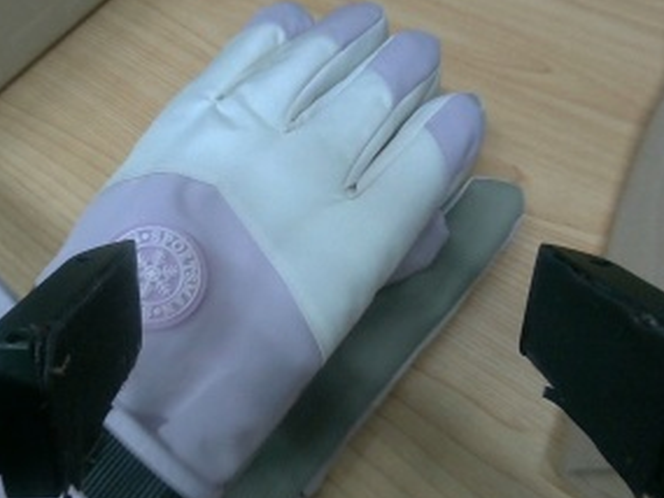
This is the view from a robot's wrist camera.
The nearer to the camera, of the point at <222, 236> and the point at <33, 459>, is the point at <33, 459>.
